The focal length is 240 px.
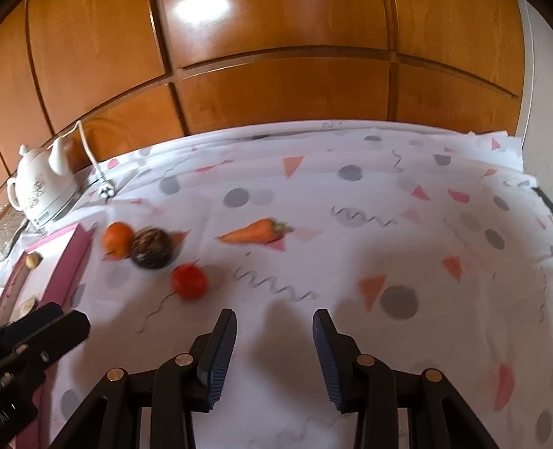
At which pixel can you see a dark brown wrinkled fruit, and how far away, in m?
(151, 248), 0.194 m

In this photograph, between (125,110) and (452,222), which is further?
(125,110)

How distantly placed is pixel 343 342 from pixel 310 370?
56mm

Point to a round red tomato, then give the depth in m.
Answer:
(189,281), 0.163 m

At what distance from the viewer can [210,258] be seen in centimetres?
20.4

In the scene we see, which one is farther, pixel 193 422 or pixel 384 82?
pixel 384 82

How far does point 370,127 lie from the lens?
1.200 ft

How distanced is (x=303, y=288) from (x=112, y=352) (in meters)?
0.163

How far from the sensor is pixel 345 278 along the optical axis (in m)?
0.173

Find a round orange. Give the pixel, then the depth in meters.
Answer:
[118, 240], 0.198 meters

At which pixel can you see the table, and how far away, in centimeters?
(413, 252), 18.2 centimeters

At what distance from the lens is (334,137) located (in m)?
0.359

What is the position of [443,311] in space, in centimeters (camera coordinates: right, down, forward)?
(12.5, 6.0, 13.4)

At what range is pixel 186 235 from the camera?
0.231 meters

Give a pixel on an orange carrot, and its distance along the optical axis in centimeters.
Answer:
(254, 231), 20.6 centimeters

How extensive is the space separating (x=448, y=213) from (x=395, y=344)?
173 millimetres

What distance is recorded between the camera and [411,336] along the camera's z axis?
0.417ft

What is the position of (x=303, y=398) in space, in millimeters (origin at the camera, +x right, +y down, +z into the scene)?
(16, 99, 108)

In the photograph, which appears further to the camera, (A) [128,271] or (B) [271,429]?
(A) [128,271]

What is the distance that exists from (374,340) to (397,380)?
0.073 m

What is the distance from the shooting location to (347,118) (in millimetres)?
381

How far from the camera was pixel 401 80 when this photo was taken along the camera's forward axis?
0.321 m
